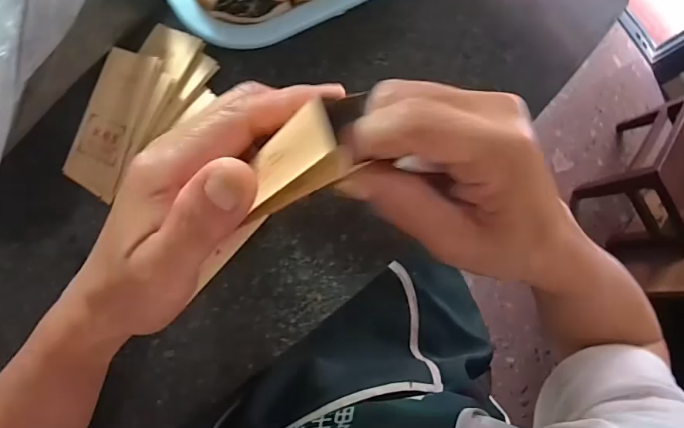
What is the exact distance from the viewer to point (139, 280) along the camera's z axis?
0.163 meters

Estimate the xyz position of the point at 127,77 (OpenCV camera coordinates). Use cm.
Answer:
(-16.5, -10.5, 32.9)

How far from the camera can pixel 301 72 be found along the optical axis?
373 mm

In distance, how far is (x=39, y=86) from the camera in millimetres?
260

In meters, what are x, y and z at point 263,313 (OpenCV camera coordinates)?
(-0.057, 0.075, 0.349)

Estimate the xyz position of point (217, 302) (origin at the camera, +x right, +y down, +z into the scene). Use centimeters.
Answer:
(-9.1, 6.8, 34.4)

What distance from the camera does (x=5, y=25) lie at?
0.199m

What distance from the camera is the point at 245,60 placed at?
1.214 ft

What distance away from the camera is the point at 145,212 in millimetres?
174

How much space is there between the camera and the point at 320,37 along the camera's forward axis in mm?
379

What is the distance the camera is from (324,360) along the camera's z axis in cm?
43.4

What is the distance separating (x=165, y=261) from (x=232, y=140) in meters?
0.055

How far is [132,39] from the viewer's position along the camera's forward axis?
1.116 feet
